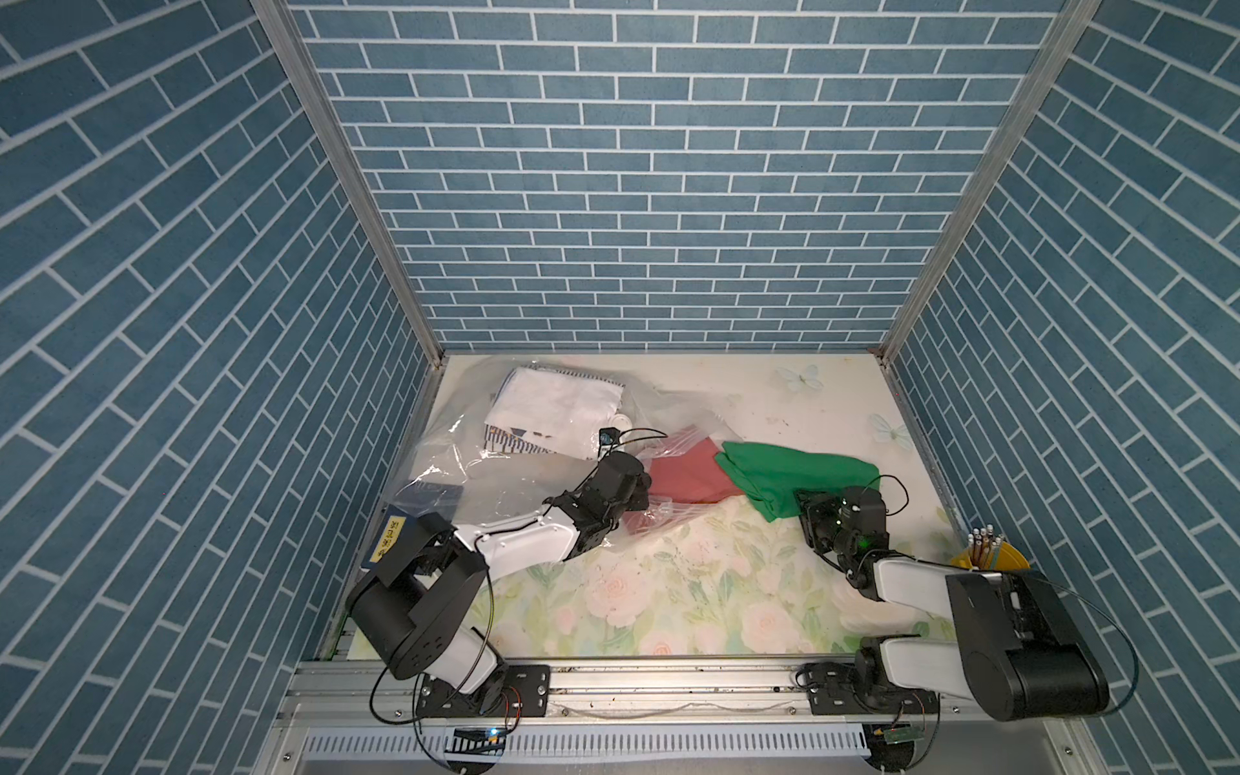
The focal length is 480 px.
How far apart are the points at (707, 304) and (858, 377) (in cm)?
43.1
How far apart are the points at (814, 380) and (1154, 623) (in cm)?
70.2
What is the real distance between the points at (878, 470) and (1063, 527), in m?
0.288
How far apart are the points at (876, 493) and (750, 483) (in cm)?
25.9
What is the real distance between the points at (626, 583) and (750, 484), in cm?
30.8
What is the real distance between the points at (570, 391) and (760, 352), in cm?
53.9
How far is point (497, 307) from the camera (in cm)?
115.5
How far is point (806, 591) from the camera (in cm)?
85.6
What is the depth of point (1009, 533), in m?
0.871
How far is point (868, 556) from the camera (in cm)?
68.0
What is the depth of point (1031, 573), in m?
0.488
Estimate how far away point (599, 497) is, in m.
0.690
